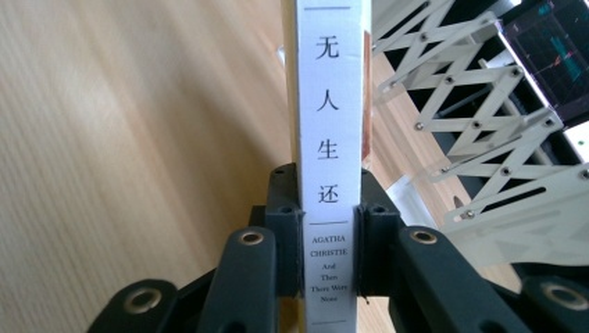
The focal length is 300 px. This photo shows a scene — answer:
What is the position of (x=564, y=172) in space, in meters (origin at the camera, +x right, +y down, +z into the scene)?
(0.258, 0.006, 0.286)

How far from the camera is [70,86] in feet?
0.455

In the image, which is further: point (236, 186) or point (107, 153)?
point (236, 186)

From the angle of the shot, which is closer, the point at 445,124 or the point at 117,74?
the point at 117,74

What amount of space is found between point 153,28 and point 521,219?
377 millimetres

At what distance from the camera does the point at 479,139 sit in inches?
12.80

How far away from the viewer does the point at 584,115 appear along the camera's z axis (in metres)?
1.520

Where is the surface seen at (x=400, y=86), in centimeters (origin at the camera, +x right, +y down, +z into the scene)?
(12.7, -9.5, 35.8)

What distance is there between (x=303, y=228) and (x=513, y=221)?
33.3 centimetres

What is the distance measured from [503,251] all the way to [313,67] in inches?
14.16

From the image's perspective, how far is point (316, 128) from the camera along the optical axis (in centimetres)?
7.5

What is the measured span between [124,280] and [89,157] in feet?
0.182

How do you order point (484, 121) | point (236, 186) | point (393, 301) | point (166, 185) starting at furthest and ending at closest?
point (484, 121)
point (236, 186)
point (166, 185)
point (393, 301)

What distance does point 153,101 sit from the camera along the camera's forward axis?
16.7cm

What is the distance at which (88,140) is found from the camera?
0.439 ft

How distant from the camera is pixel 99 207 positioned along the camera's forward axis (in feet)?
0.411

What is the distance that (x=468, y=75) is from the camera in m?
0.324
